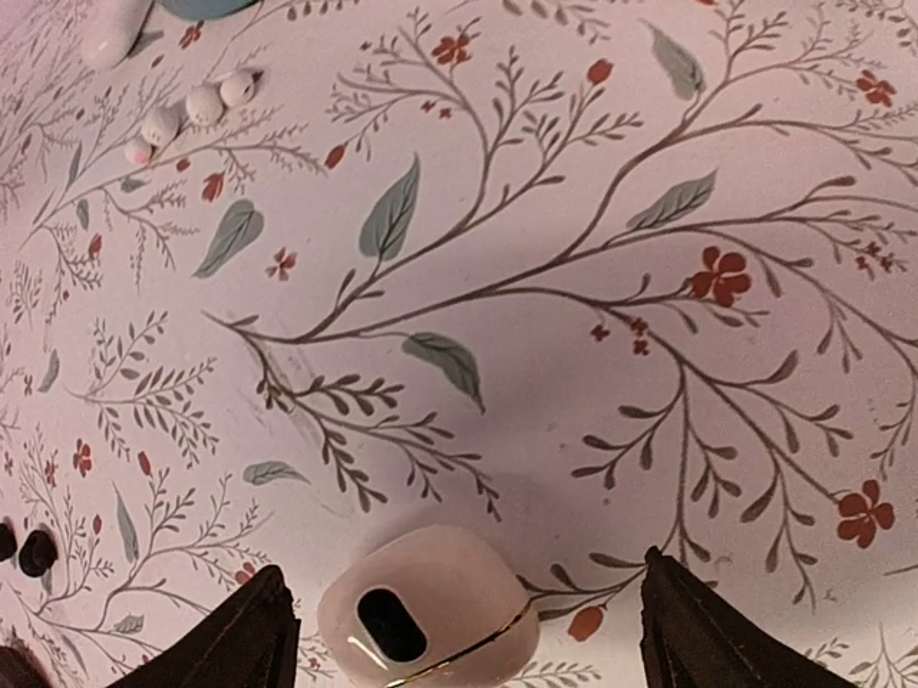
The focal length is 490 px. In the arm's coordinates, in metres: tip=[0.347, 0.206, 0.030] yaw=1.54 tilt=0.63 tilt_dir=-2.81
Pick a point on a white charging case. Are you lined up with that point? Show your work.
White charging case: pixel (432, 612)
Spot straight below the gripper: (471, 585)
Offset right in the picture ≈ -0.008 m
Offset up in the picture ≈ -0.006 m
Picture right, in the arm's axes = (cos(yaw), sin(yaw)) = (cos(1.54), sin(1.54)) = (0.031, 1.000)
Picture up, in the arm's axes = (-sin(yaw), cos(yaw)) = (-1.000, 0.031)
Move = offset right · picture right + offset up · picture up = -0.008 · (0.031, 1.000) + (-0.006) · (-1.000, 0.031) = (0.006, -0.008) m
Goal = tip + move = (0.347, 0.206) + (0.006, -0.008) = (0.353, 0.198) m
Length of the move = √(0.006² + (-0.008)²) = 0.010 m
Lined up (within 0.02 m)? 0.010 < 0.02, so yes
